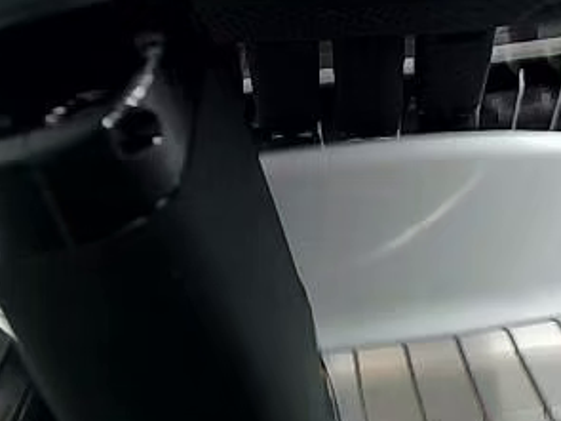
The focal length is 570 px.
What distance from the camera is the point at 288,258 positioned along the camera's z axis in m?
0.077

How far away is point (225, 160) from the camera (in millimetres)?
60

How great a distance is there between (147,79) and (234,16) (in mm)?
13

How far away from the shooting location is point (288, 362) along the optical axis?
7.1 cm

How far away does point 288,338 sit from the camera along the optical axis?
71mm

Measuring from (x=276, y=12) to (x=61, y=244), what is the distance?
31 mm

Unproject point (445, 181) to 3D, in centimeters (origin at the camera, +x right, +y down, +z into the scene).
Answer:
(3.0, -0.5, 10.2)

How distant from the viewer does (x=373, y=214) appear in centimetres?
10.4

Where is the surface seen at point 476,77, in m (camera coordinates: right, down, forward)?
(0.033, -0.022, 0.095)

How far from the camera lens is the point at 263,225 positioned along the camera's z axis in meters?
0.068

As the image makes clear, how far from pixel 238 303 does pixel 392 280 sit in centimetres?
6.1

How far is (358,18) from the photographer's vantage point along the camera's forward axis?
0.061 m

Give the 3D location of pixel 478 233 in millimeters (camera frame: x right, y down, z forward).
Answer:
(39, 5, 112)

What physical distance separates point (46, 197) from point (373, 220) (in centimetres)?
6.7

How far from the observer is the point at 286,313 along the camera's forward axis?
0.233 ft

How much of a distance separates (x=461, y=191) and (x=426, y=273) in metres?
0.021

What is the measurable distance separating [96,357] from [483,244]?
82 mm

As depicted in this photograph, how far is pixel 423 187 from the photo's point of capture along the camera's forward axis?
0.102 metres
